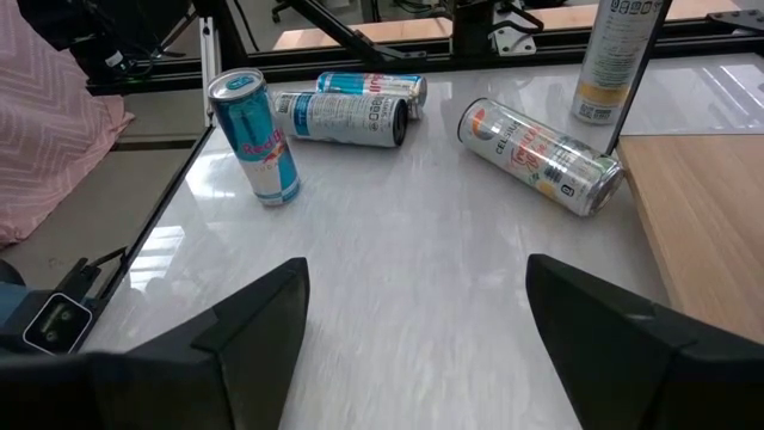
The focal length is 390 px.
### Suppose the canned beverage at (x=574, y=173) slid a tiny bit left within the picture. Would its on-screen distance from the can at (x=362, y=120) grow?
no

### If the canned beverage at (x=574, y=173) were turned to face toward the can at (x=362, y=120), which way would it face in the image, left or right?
left

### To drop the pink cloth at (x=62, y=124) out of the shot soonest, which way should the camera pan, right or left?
right

